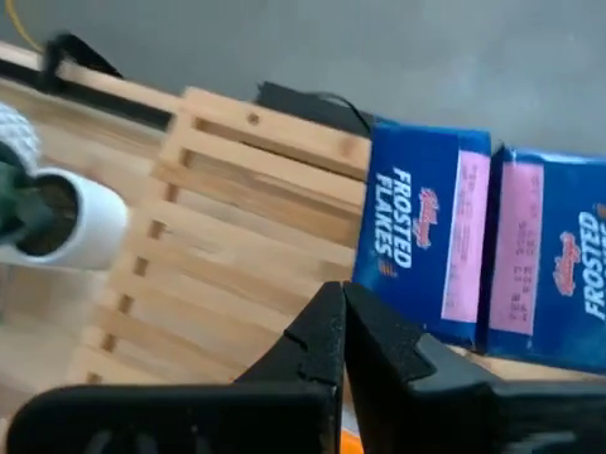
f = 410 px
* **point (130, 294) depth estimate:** 27.6 centimetres
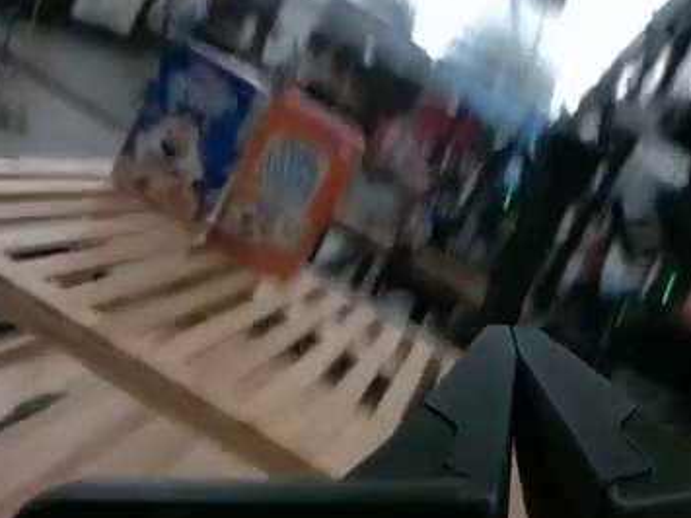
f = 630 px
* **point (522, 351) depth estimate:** 8.9 centimetres
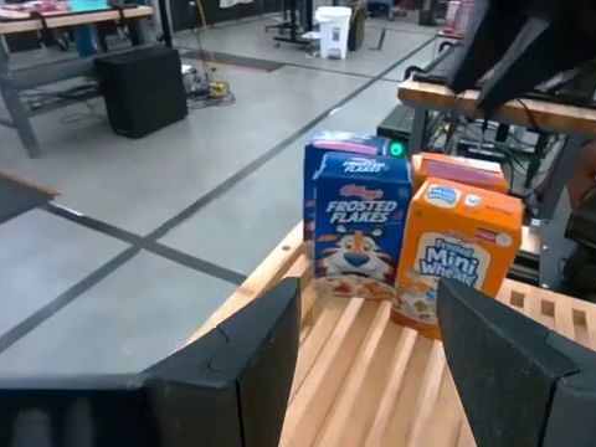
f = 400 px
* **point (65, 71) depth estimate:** 308.5 centimetres
